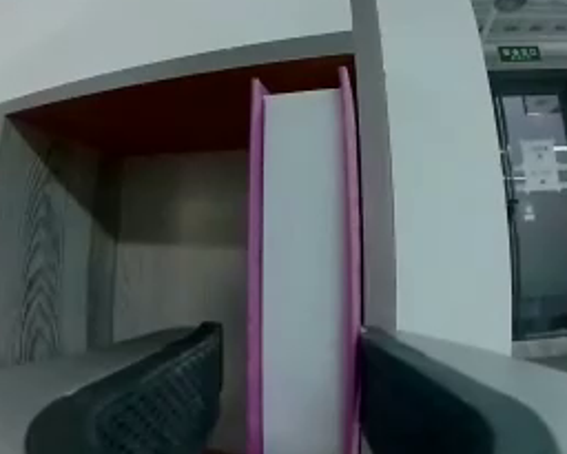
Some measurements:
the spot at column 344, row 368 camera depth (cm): 10
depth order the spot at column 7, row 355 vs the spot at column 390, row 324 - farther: spot at column 7, row 355
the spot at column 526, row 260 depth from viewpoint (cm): 249
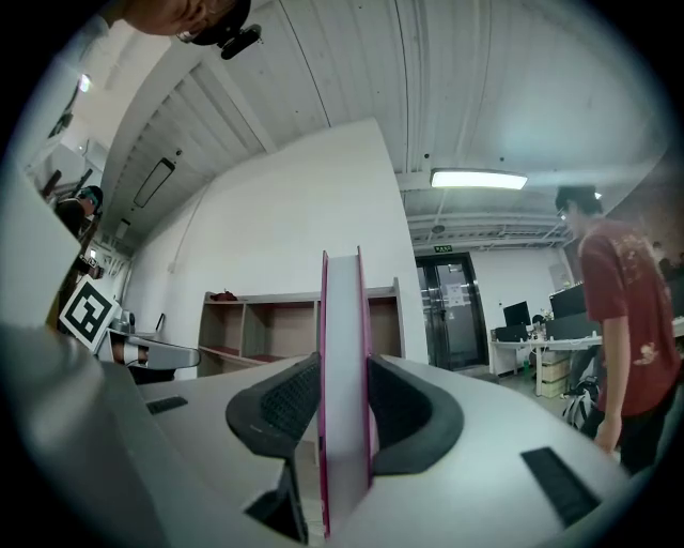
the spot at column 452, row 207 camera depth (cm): 206
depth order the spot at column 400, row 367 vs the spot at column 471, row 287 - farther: spot at column 471, row 287
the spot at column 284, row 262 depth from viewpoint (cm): 74
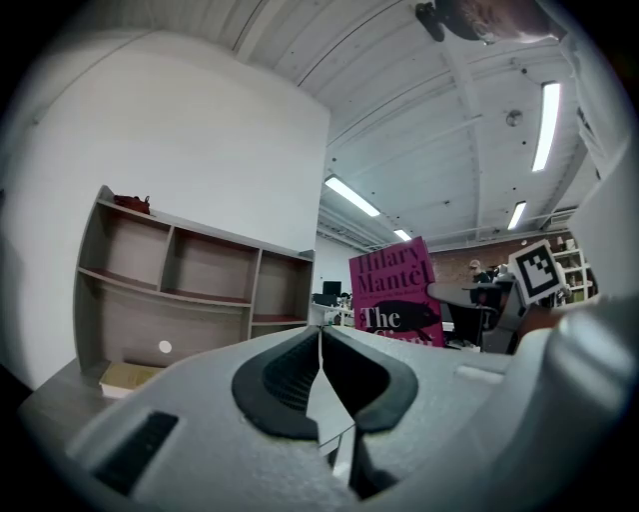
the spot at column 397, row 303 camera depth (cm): 24
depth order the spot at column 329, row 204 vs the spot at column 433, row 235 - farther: spot at column 433, row 235
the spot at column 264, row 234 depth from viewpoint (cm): 69
